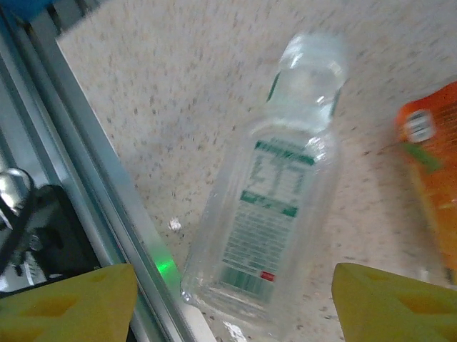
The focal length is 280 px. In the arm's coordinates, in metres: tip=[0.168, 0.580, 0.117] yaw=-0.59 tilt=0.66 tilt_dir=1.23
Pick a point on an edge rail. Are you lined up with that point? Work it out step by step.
Edge rail: at (93, 171)
Going straight down, the gripper lands at: (246, 264)
Error right in the picture ≈ -0.137 m
Error up in the picture ≈ 0.060 m
Picture right, in the arm's axes = (cos(yaw), sin(yaw)) = (cos(-0.59), sin(-0.59)) = (0.831, -0.556)
Picture up, in the arm's axes = (-sin(yaw), cos(yaw)) = (0.556, 0.831)
Move = error right · picture right + error up · picture up = -0.137 · (0.831, -0.556) + 0.060 · (0.556, 0.831) = (-0.080, 0.126) m
Goal = tip + move = (0.168, 0.580) + (-0.080, 0.126) = (0.088, 0.706) m
Length of the move = √((-0.080)² + 0.126²) = 0.149 m
Lined up (within 0.02 m)? 0.149 ≥ 0.02, so no
